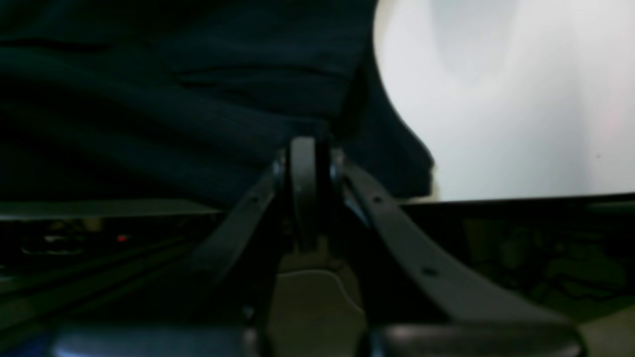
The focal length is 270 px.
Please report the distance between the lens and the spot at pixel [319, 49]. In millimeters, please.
176 mm
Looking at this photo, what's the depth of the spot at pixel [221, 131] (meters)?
0.160 m
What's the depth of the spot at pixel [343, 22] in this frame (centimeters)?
18.4 cm
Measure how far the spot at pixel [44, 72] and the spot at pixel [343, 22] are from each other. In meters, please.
0.178 m
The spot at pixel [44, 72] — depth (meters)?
0.148 m
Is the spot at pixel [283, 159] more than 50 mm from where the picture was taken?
yes
